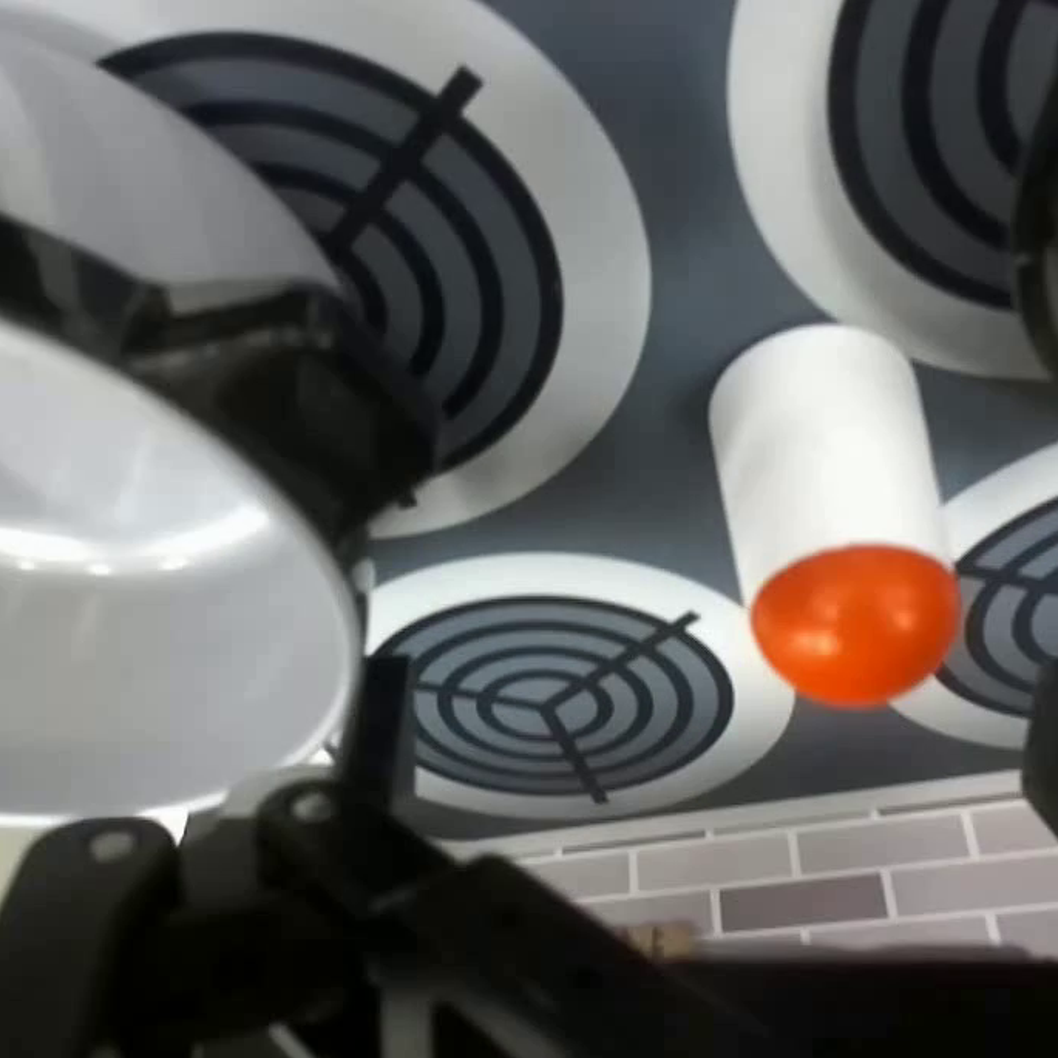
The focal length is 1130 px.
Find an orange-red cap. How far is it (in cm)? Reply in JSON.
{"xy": [854, 618], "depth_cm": 15.9}
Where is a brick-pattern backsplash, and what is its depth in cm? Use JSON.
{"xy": [840, 879], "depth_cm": 29.7}
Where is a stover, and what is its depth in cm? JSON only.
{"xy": [686, 294], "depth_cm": 18.1}
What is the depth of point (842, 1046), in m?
0.09
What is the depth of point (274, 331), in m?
0.13
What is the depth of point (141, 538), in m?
0.22
